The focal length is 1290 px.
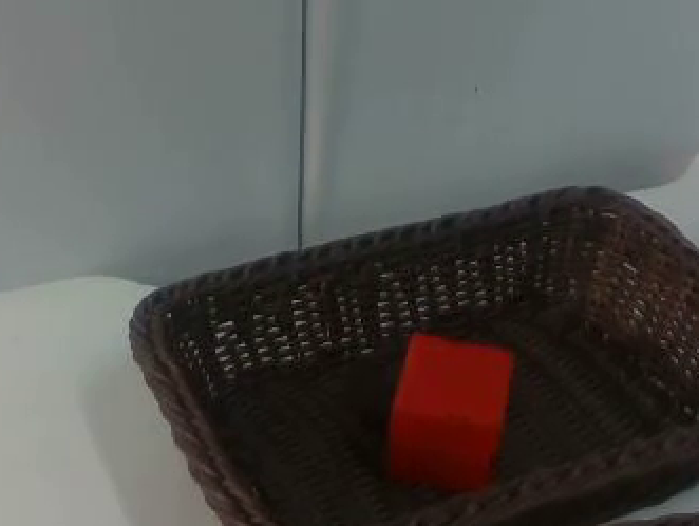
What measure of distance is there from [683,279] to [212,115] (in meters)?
0.263

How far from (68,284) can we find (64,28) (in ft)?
0.510

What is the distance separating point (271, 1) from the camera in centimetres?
67.9

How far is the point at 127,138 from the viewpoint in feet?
2.272

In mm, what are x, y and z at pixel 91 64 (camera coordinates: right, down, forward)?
(-130, -100, 658)

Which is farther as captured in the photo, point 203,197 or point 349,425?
point 203,197

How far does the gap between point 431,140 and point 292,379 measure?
0.201 m

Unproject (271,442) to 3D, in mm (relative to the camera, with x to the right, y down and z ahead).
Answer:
(-37, 86, 613)

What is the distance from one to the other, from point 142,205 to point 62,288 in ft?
0.214

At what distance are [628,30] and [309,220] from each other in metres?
0.222

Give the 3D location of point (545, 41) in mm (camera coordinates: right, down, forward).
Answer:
(115, -129, 771)

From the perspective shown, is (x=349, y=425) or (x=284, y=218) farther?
(x=284, y=218)

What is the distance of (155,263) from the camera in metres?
0.749

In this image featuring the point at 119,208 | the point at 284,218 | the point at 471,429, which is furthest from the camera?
the point at 284,218

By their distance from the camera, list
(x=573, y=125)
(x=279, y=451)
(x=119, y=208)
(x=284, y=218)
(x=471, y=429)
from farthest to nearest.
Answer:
(x=573, y=125), (x=284, y=218), (x=119, y=208), (x=279, y=451), (x=471, y=429)

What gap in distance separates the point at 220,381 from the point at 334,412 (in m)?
0.058

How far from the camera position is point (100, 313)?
2.324 ft

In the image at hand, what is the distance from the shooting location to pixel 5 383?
2.167 feet

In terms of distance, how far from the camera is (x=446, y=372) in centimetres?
58.2

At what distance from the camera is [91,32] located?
25.52 inches

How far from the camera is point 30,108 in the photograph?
25.93 inches

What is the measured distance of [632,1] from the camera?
780 mm

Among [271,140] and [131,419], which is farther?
[271,140]
